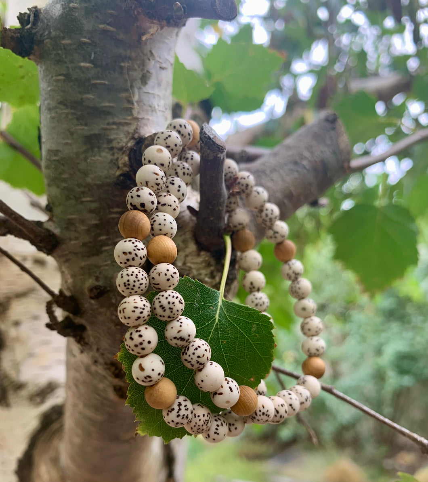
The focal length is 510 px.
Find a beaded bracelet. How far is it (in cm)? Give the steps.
Location: (170, 302)
Opposite edges: (162, 131), (240, 432)
Apparent size = √((240 − 162)² + (432 − 131)²) = 311 px
True size ≈ 7.9 cm
Depth = focal length × true size / apparent size = 510 × 7.9 / 311 = 13.0 cm
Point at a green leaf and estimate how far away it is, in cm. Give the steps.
Location: (225, 343)
Opposite edges: (134, 413), (254, 309)
Apparent size = √((254 − 134)² + (413 − 309)²) = 159 px
True size ≈ 4.2 cm
Depth = focal length × true size / apparent size = 510 × 4.2 / 159 = 13.5 cm
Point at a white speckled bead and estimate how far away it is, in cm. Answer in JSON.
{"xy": [141, 340], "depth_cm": 12.0}
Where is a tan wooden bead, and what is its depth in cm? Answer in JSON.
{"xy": [134, 225], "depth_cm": 12.4}
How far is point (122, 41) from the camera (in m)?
0.14
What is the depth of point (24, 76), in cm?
17.3
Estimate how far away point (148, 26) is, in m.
0.14
